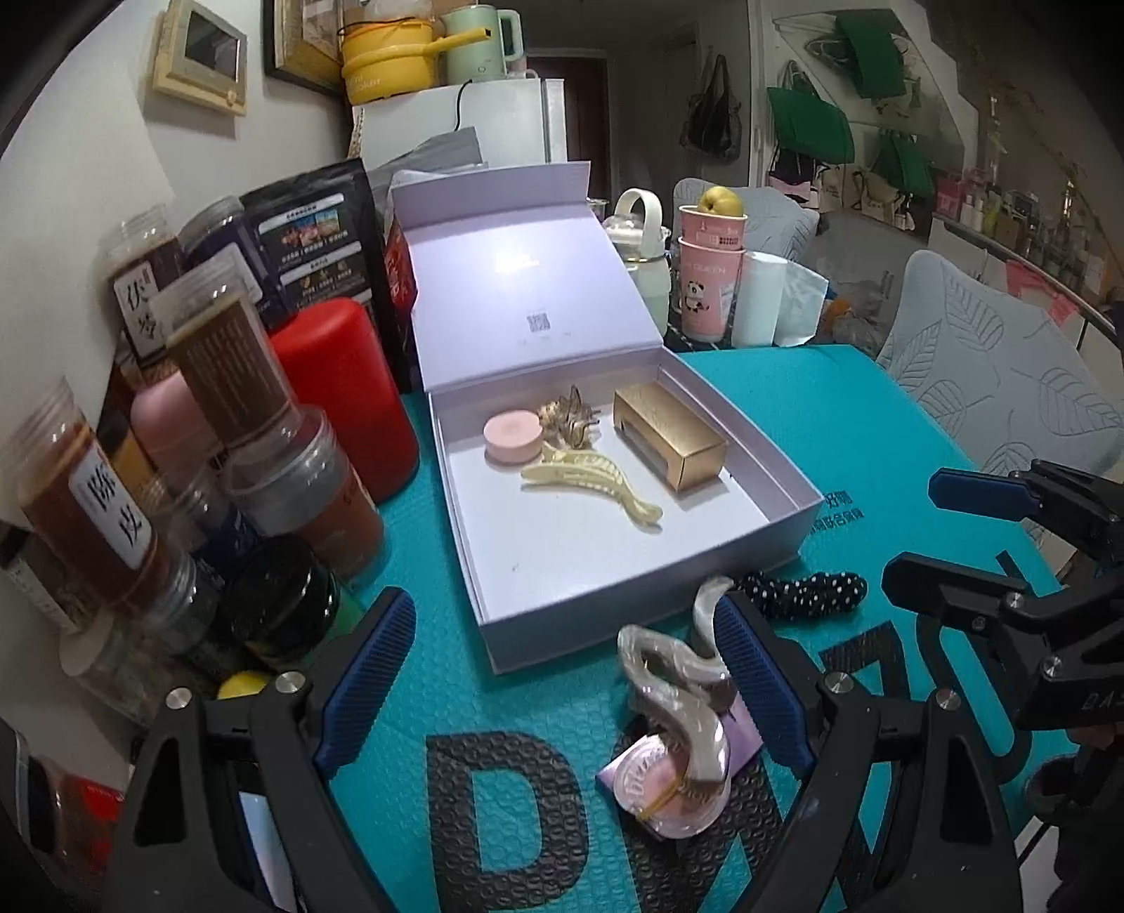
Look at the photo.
**What's the depth of the gold hair clip in this frame?**
It's 34.7 centimeters away.

**Estimate the camera's range to the small purple packet.**
Its depth is about 17.6 centimeters.

**How far is the red canister from where the picture was taken?**
Somewhere near 26.9 centimeters.

**Is the pink round compact's width under 2 centimeters? (yes/no)**
No.

**Could you figure out which of the black dotted scrunchie and the pink round compact is farther away?**
The pink round compact, it's more distant.

**Which of these is closer to the viewer: the open lavender box or the gold case?**
The open lavender box.

